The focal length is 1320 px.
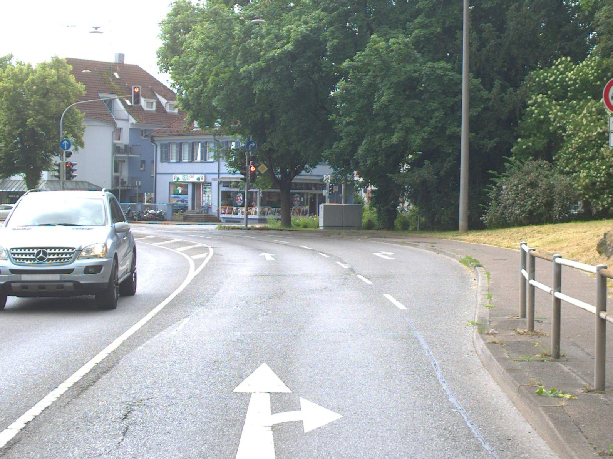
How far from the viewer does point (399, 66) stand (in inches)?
1979

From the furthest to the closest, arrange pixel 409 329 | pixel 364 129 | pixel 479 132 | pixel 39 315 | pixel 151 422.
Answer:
pixel 364 129 → pixel 479 132 → pixel 39 315 → pixel 409 329 → pixel 151 422

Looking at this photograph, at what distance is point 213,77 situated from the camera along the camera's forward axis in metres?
59.1

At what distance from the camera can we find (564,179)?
48.1 metres

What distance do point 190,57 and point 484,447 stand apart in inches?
2218

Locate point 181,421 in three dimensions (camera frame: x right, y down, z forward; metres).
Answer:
(-0.88, 1.34, 9.30)

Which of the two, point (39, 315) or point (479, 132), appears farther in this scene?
point (479, 132)

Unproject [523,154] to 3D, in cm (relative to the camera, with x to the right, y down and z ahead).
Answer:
(905, -311, 5502)

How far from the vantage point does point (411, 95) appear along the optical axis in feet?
165

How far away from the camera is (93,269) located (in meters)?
19.1

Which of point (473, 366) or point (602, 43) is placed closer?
point (473, 366)

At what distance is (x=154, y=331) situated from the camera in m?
15.8

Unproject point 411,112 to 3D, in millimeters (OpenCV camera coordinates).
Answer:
(4076, -4532, 51156)

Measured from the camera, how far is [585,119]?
49.7 metres

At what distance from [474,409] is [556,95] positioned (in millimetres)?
46006

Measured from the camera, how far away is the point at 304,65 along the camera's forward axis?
5488cm

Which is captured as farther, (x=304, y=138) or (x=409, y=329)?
(x=304, y=138)

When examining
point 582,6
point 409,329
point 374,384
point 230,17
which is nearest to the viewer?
point 374,384

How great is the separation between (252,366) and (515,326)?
4.00m

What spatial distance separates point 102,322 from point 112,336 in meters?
1.87

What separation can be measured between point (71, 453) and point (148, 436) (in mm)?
776

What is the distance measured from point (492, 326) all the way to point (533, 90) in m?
37.3

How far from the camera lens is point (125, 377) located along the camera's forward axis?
11.6m
